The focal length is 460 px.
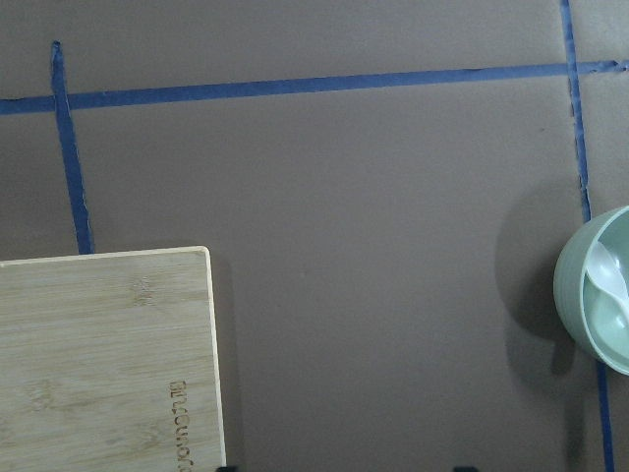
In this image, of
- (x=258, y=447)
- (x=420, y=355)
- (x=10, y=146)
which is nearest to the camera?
(x=10, y=146)

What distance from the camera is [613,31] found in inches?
15.83

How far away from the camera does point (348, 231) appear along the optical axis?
343 mm

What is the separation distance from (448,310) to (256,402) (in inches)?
6.51

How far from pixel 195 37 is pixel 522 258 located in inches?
12.04

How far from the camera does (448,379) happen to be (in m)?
0.37

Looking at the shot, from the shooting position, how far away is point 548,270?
1.277ft

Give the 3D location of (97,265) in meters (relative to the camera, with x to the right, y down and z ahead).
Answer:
(-0.135, 0.017, 0.285)

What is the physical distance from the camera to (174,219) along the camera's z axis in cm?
31.0

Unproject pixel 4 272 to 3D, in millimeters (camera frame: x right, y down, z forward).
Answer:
(-185, 20, 271)

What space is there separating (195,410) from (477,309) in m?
0.23

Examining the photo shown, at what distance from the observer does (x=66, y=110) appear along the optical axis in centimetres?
29.2

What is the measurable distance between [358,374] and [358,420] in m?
0.04

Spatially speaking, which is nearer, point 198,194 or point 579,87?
point 198,194

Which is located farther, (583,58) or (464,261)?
(583,58)

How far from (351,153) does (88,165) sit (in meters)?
0.18

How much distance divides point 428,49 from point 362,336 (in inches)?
8.99

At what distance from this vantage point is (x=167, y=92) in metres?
0.31

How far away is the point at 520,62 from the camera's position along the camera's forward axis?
1.239 ft

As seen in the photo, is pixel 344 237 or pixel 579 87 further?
pixel 579 87

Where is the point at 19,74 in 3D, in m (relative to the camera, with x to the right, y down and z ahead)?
(-0.185, -0.103, 0.285)

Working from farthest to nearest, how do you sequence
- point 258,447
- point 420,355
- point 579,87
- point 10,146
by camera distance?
point 579,87 → point 420,355 → point 258,447 → point 10,146

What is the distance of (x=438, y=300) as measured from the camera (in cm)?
36.3
